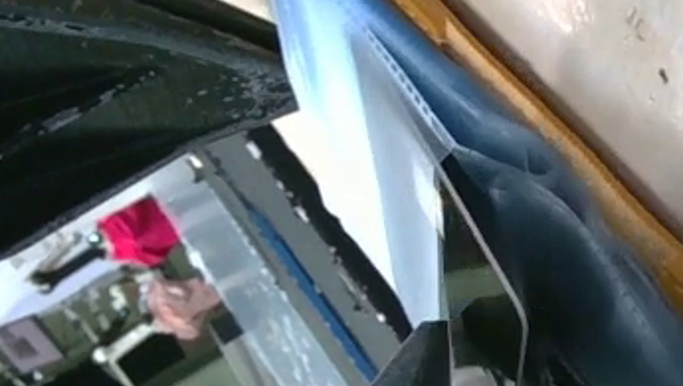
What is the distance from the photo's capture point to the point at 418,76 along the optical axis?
0.121m

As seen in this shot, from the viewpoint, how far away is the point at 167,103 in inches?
7.24

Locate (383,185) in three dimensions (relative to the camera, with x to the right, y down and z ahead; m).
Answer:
(0.008, -0.001, 0.156)

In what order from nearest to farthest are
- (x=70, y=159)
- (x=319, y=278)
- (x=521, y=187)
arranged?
(x=521, y=187)
(x=70, y=159)
(x=319, y=278)

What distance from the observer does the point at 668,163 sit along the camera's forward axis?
0.297ft

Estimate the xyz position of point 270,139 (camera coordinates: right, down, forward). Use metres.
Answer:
(-0.023, -0.018, 0.305)

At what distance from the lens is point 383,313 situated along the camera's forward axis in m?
0.277

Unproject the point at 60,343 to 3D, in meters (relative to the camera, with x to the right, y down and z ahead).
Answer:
(-1.149, 0.634, 3.845)

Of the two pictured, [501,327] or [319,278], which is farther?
[319,278]

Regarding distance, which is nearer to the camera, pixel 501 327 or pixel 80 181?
pixel 501 327

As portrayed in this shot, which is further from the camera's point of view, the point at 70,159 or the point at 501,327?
the point at 70,159

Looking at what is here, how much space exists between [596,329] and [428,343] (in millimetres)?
28

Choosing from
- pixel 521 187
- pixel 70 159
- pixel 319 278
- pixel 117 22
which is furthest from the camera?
pixel 319 278

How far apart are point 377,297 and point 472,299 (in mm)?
150

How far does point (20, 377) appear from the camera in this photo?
4.059m

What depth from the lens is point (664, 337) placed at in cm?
9.8

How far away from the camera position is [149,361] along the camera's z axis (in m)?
4.371

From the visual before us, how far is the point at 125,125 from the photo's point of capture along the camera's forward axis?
0.184m

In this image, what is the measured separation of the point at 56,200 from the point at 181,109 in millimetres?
30

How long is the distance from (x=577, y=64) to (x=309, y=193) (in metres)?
0.198

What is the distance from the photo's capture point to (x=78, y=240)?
310.8 centimetres

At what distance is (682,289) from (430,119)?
0.042 m

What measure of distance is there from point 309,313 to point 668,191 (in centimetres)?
28.7
